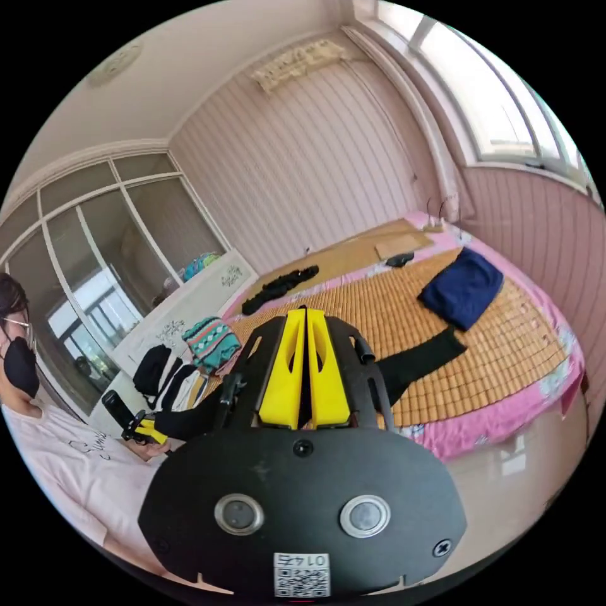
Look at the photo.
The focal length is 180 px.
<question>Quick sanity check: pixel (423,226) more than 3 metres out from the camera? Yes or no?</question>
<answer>no</answer>
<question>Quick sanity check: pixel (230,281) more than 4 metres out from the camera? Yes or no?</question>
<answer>no</answer>
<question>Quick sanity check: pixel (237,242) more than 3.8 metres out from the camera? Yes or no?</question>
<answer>no</answer>
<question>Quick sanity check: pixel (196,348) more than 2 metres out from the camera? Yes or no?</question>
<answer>no</answer>
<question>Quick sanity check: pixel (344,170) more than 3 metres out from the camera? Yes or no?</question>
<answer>no</answer>
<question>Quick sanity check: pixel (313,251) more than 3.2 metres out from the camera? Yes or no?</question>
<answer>no</answer>
